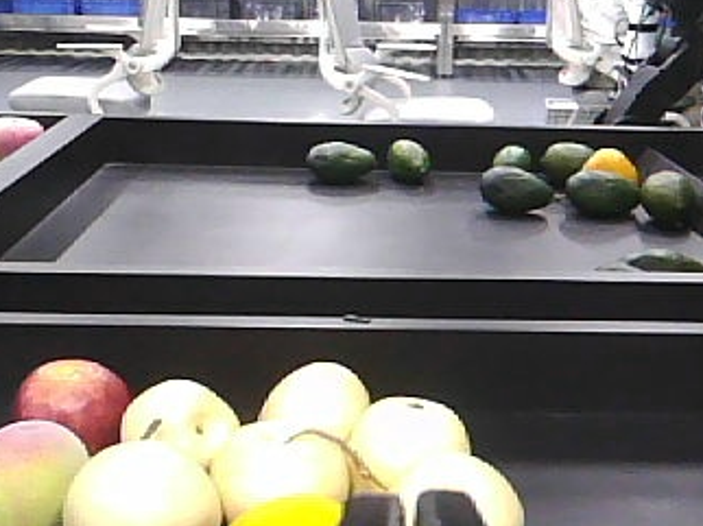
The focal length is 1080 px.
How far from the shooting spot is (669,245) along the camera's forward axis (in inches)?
49.61

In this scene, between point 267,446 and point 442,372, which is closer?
point 267,446

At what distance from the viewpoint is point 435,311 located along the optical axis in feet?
3.03

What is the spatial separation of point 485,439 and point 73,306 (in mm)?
373

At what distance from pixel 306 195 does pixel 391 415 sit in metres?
0.80

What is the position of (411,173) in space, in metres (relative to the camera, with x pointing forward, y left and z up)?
(1.520, -0.084, 0.126)

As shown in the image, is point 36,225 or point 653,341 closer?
point 653,341

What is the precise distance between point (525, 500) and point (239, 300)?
0.33 metres

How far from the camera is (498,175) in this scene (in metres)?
1.37

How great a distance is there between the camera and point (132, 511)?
584 mm

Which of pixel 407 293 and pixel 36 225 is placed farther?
pixel 36 225

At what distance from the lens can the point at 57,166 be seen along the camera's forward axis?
1.38 meters

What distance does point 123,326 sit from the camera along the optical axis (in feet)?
2.69

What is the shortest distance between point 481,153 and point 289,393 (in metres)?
0.95

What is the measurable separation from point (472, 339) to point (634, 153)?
84.7 centimetres

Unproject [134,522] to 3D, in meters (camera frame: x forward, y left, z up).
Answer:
(0.582, 0.117, -0.140)

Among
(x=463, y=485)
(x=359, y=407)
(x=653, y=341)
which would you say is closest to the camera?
(x=463, y=485)

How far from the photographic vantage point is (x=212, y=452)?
685 millimetres

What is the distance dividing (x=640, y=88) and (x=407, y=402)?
1973mm

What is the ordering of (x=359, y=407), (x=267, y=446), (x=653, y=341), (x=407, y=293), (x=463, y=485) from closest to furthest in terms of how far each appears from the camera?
1. (x=463, y=485)
2. (x=267, y=446)
3. (x=359, y=407)
4. (x=653, y=341)
5. (x=407, y=293)

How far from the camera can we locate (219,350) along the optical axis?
82.6 cm

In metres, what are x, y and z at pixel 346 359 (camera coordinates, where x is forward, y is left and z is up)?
(0.825, 0.005, -0.074)

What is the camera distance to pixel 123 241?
123.2 cm
